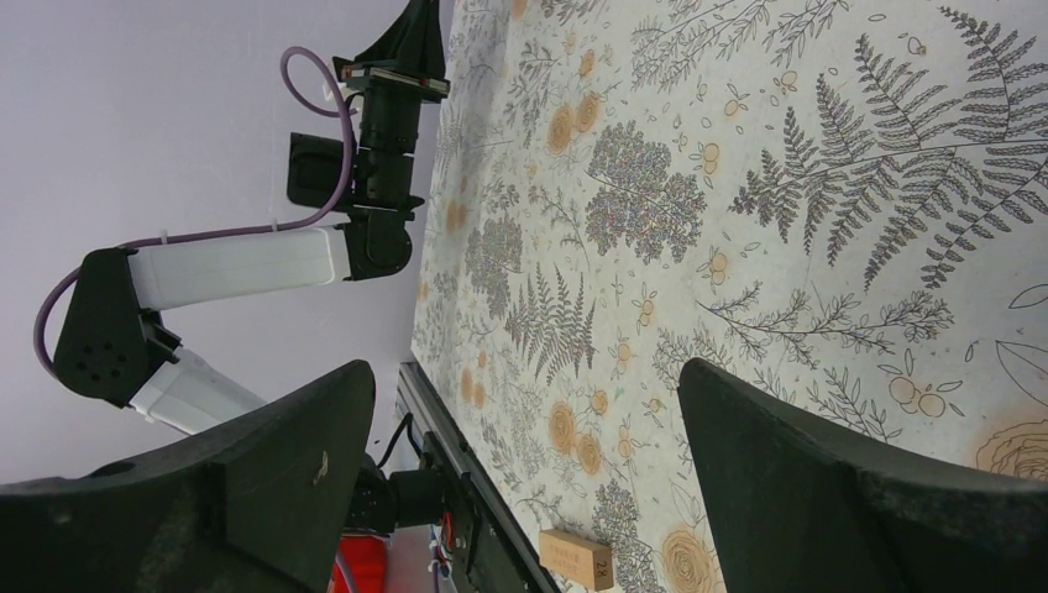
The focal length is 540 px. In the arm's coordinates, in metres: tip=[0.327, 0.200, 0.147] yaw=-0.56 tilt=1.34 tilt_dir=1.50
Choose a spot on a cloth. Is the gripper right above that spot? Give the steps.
Cloth: pixel (740, 176)
Going straight down, the gripper lands at: (851, 371)
Gap right in the image ≈ -0.045 m
Gap up in the image ≈ 0.098 m
Image right, in the arm's axes = (cos(yaw), sin(yaw)) = (cos(-0.56), sin(-0.56)) = (0.847, -0.531)
Image up, in the arm's axes = (-sin(yaw), cos(yaw)) = (0.531, 0.847)
Move = gap right × image right + gap up × image up = -0.045 × (0.847, -0.531) + 0.098 × (0.531, 0.847) = (0.014, 0.107) m
Target = tip + move = (0.327, 0.200) + (0.014, 0.107) = (0.341, 0.307) m
Distance to move = √(0.014² + 0.107²) = 0.108 m
Lined up (within 0.02 m)? 0.108 ≥ 0.02, so no
